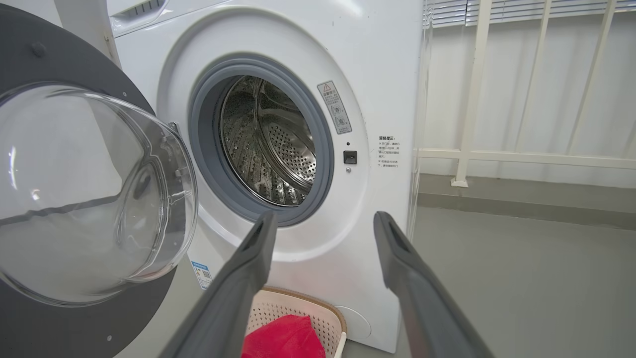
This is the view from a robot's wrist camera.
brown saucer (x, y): not found
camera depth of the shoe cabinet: no shoe cabinet in this image
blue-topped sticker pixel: x=201, y=274
